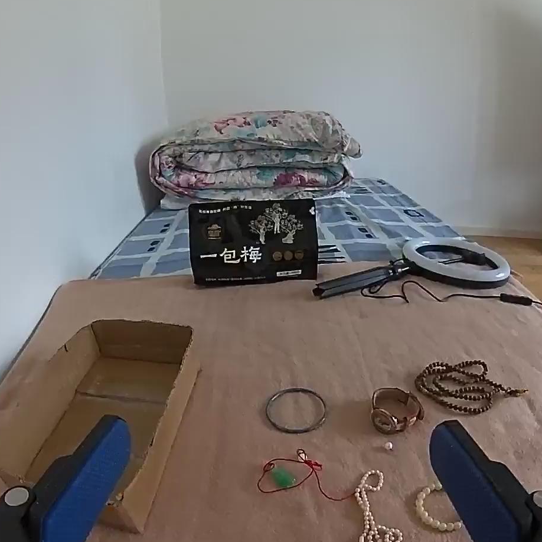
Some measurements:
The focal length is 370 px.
Prompt: The black snack bag, length end to end? [centimetres] Digits only.
Response: 23.4

Prompt: Estimate the black snack bag's real width, not how big it looks in the image. [centimetres] Digits only.
Response: 14.9

Prompt: how far away is the black snack bag at (240, 241) from the cardboard box at (135, 372)
[centimetres] Digits only.
Response: 31.0

